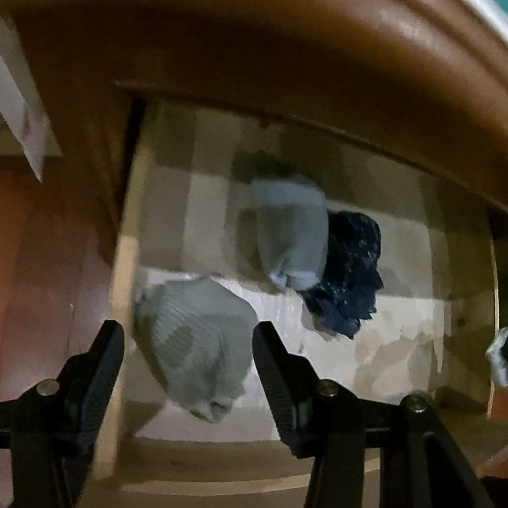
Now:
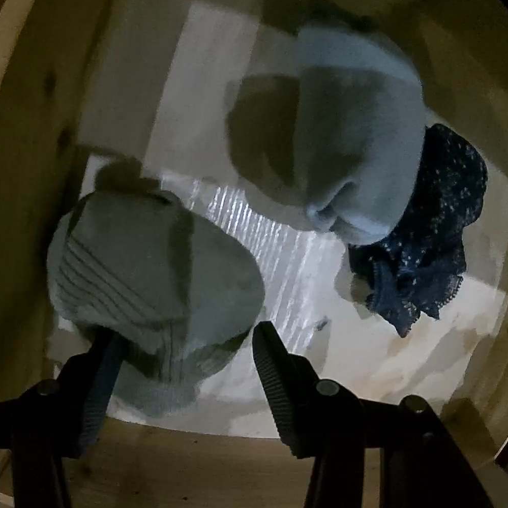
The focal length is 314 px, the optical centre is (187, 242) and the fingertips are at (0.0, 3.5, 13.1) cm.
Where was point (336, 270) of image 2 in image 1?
[300, 313]
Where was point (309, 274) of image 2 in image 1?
[284, 320]
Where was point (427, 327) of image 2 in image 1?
[378, 335]
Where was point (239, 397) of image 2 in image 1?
[262, 405]
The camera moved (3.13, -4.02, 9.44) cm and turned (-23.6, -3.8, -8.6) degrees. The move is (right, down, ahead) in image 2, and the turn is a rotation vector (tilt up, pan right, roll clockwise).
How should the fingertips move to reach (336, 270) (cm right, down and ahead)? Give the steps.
Match in image 1: (300, 313)
Lens distortion: too large to triangulate
Depth ≈ 13.7 cm
Right of the camera ≈ 7.1 cm
Down from the camera ≈ 1.3 cm
From the fingertips = (right, down, depth) - fingertips = (7.1, 1.3, 13.7) - (0.0, 3.5, 13.1) = (7.1, -2.2, 0.6) cm
Would closing now pinch that exact spot? no
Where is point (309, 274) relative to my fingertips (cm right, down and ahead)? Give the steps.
Match in image 1: (284, 320)
Lens distortion: small
Without the rotation = (284, 320) rotated by (23.6, 3.8, 8.6) degrees = (302, 205)
Disparity in y = 205 - 274 = -69 px
Pixels from centre = 205 - 242 = -37 px
Depth = (focal length · move down - pixels from centre · move ahead) / disparity = (314 · (-4.02) - (-37) · 9.44) / (-69) = (-1262.28 - (-349.28)) / (-69) = -913 / (-69) = 13.2 cm
Right of the camera ≈ 5.4 cm
Down from the camera ≈ 1.4 cm
From the fingertips = (right, down, depth) - fingertips = (5.4, 1.4, 13.2) - (0.0, 3.5, 13.1) = (5.4, -2.1, 0.1) cm
Would closing now pinch that exact spot? no
